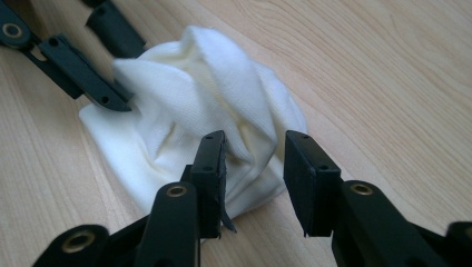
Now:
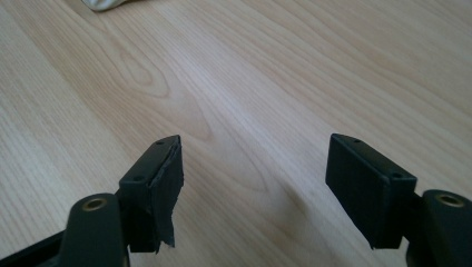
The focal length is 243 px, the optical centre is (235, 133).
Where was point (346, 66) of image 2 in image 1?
out of view
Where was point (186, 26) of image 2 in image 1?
out of view
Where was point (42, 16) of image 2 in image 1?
out of view
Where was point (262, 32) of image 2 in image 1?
out of view
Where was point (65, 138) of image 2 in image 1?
out of view
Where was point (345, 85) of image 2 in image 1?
out of view
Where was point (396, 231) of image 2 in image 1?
on the gripper
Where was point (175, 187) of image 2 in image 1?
on the gripper
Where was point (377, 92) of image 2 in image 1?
out of view
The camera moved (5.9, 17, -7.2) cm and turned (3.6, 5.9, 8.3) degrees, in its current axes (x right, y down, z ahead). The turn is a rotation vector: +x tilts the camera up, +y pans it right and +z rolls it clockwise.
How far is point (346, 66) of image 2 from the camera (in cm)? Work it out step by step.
In image 1: out of view, so can't triangulate
Depth by eye: about 16.4 cm
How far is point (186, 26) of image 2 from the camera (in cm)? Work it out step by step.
In image 1: out of view, so can't triangulate
Depth by eye: about 16.8 cm
